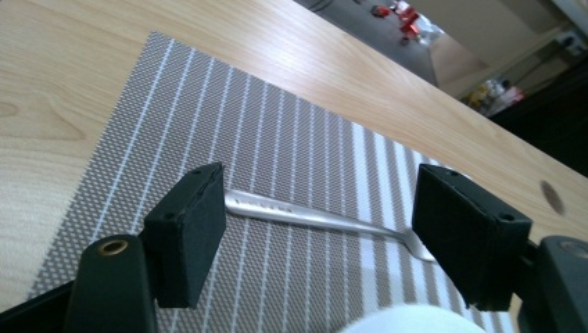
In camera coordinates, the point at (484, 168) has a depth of 32.6 cm.
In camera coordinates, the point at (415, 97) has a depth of 31.5 cm.
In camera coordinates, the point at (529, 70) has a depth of 162.5 cm.
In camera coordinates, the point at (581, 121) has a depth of 120.4 cm.
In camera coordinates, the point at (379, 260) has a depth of 19.2 cm.
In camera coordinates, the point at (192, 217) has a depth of 7.3 cm.
